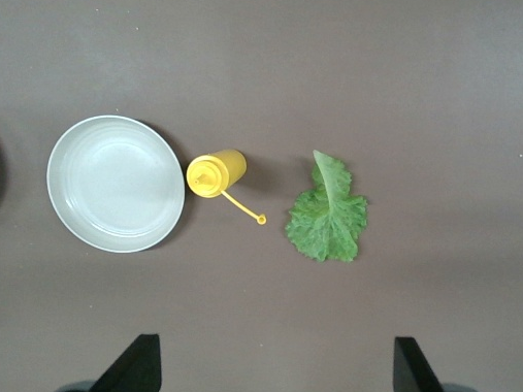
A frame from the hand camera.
What depth does the camera see the lettuce leaf seen at (x=328, y=215) at? Use cm. Format: JSON
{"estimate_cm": 57.1}
What lateral offset separates the lettuce leaf seen at (x=328, y=215) from the gripper's fingertips? Use cm. Format: JSON Use signs: + is right.
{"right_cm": 4.6}
